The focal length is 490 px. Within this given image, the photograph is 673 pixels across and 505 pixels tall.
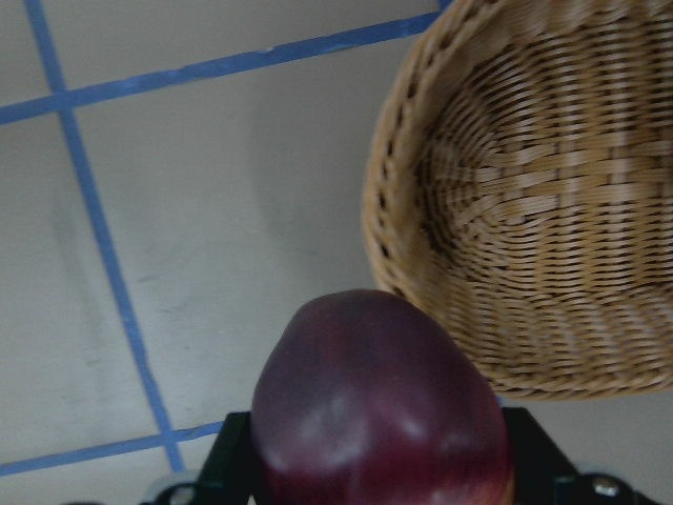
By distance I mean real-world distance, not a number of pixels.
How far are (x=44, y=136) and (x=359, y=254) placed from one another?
0.677 feet

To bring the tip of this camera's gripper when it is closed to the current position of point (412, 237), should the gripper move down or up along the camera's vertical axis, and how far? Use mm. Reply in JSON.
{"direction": "up", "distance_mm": 67}

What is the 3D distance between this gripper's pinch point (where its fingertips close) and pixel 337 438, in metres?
0.03

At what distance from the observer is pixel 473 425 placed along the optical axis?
13.7 cm

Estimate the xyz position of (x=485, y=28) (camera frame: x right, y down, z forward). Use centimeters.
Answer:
(7.5, -11.4, 25.0)

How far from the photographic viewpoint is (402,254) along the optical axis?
26.2 cm

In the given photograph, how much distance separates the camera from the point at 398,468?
0.13 meters

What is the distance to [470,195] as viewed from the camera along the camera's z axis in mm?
309

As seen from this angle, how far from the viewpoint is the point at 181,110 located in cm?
29.5

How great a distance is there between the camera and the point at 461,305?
30.3 cm

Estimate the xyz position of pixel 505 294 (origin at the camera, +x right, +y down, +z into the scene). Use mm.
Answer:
(110, 27, 324)

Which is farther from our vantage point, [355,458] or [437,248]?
[437,248]

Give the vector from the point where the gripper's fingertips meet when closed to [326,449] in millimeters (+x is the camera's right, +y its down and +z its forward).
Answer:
(-15, -4, -27)

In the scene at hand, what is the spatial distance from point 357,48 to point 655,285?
0.25m

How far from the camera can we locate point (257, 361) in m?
0.34

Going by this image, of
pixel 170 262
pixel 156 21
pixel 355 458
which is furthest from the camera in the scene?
pixel 170 262

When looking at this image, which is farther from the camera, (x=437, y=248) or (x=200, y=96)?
(x=437, y=248)

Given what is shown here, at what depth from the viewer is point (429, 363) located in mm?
146

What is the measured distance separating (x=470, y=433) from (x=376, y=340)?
0.125ft

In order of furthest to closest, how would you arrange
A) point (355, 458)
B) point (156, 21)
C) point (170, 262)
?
point (170, 262) → point (156, 21) → point (355, 458)

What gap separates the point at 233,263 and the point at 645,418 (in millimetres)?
321

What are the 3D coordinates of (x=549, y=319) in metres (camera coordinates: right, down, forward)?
(0.135, 0.043, 0.312)

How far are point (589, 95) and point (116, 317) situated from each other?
0.33m

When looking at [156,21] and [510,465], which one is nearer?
[510,465]

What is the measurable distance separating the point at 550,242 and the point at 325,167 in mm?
153

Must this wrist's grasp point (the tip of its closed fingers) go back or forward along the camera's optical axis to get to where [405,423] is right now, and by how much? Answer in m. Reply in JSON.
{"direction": "back", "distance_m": 0.025}

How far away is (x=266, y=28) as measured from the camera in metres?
0.29
